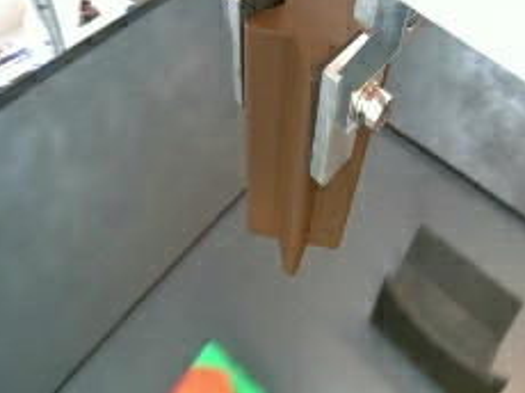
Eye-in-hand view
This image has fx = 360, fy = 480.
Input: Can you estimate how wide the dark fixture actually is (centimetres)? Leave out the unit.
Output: 14.2
